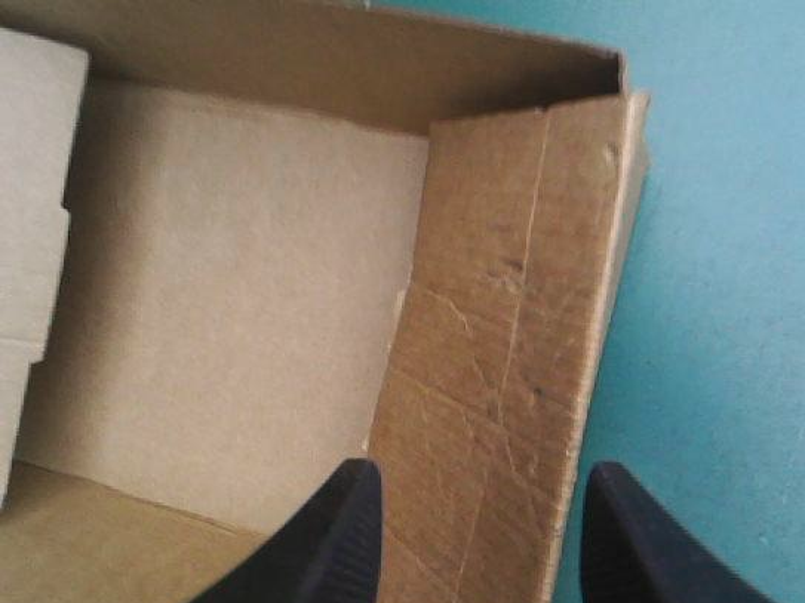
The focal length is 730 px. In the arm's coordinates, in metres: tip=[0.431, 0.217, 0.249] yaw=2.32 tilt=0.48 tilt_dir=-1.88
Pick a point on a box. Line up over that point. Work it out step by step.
Box: at (350, 230)
Where the gripper would land: (535, 466)
Error right in the picture ≈ -0.091 m
Error up in the picture ≈ 0.077 m
Picture right, in the arm's axes = (cos(yaw), sin(yaw)) = (cos(2.32), sin(2.32)) = (-0.681, 0.732)
Picture up, in the arm's axes = (-sin(yaw), cos(yaw)) = (-0.732, -0.681)
Move = error right × picture right + error up × picture up = -0.091 × (-0.681, 0.732) + 0.077 × (-0.732, -0.681) = (0.006, -0.119) m
Target = tip + move = (0.431, 0.217) + (0.006, -0.119) = (0.437, 0.098) m
Distance to move = √(0.006² + (-0.119)²) = 0.119 m
Lined up before moving (within 0.02 m)? 0.119 ≥ 0.02, so no
